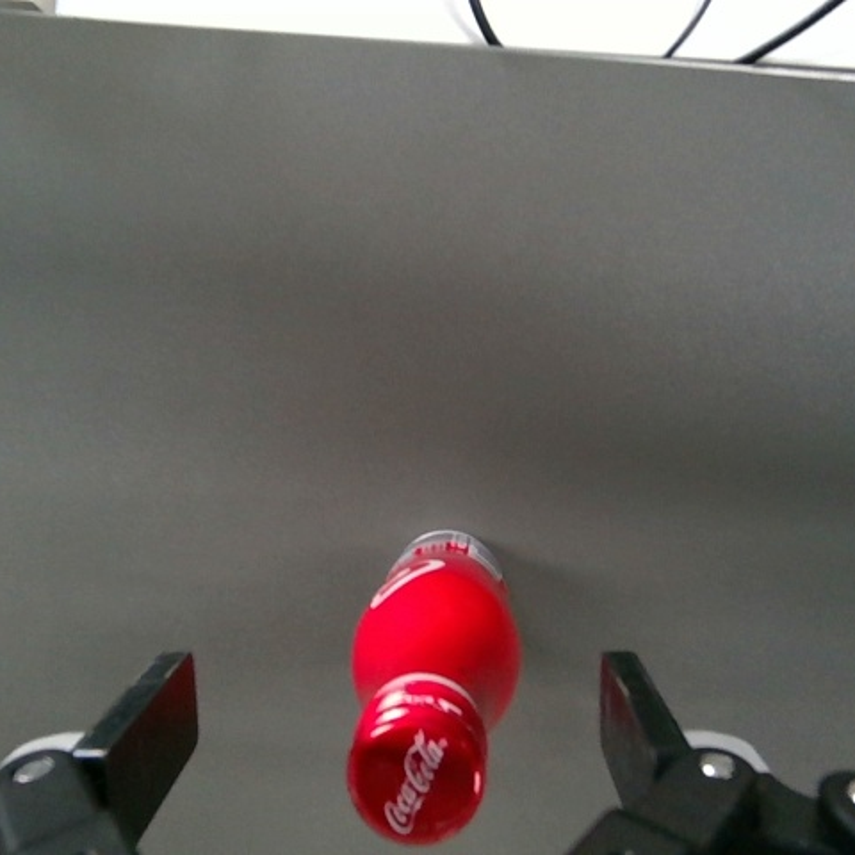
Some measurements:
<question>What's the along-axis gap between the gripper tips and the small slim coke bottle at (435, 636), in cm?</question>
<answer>2.5 cm</answer>
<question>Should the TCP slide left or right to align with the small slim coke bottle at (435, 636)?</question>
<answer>right</answer>
